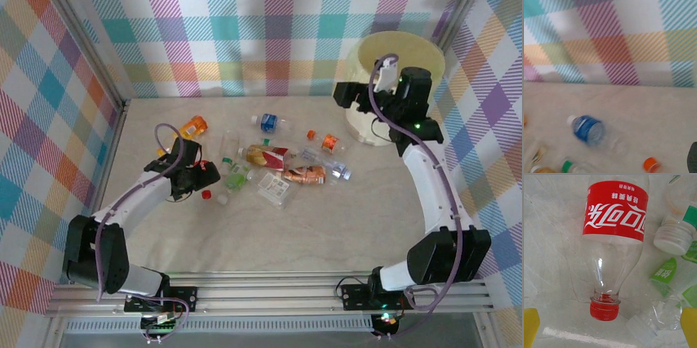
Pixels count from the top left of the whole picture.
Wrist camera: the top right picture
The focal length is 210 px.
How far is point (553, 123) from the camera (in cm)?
60.4
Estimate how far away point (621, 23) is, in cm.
45.3
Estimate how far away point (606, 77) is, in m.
0.61
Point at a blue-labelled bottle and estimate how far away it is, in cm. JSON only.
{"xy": [589, 129], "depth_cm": 46.3}
